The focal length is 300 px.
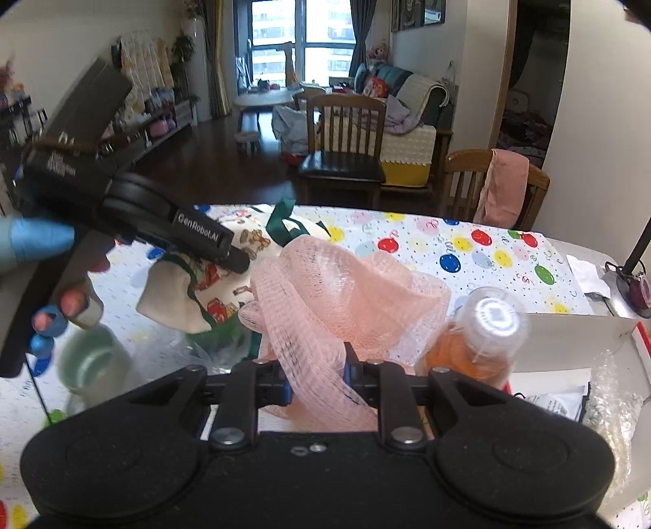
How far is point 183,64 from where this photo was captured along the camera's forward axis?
3120mm

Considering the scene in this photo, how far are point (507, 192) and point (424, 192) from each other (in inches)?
42.18

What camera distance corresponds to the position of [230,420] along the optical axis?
0.061 m

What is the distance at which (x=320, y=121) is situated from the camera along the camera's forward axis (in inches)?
64.13

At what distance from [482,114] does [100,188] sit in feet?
7.078

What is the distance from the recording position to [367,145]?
5.378 ft

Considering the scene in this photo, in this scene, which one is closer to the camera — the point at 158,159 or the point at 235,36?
the point at 158,159

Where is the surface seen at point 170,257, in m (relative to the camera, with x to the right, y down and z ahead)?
(-0.111, -0.016, 0.206)

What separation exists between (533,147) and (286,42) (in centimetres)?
361.1

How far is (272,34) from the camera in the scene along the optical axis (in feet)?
11.308

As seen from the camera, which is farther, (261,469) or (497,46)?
(497,46)

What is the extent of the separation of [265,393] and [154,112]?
4.010m

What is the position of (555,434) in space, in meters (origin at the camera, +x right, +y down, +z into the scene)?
(0.053, 0.035, 0.046)

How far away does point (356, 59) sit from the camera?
3585 millimetres

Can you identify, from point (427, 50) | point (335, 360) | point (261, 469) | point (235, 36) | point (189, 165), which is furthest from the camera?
point (235, 36)

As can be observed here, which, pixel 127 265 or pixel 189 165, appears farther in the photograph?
pixel 189 165

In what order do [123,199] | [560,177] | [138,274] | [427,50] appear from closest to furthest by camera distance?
[123,199] < [138,274] < [560,177] < [427,50]

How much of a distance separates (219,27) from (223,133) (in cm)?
185.1

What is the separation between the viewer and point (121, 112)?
7.691 ft

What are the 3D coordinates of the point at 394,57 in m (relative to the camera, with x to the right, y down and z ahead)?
(0.944, -2.804, 3.028)

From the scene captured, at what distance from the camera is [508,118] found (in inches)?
101.41

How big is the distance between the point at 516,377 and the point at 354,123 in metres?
1.652

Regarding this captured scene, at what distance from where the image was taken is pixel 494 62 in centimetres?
131.7
